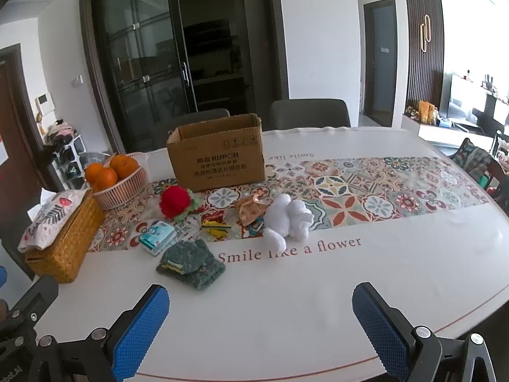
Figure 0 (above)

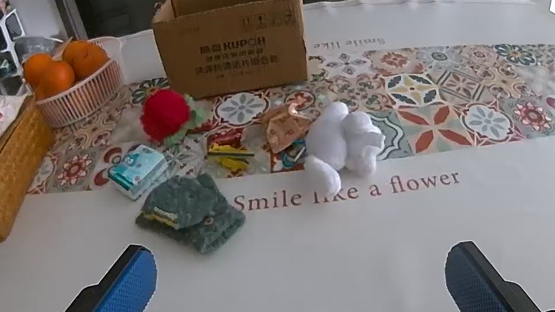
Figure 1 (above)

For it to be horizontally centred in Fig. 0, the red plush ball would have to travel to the right.
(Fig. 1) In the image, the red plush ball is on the left.
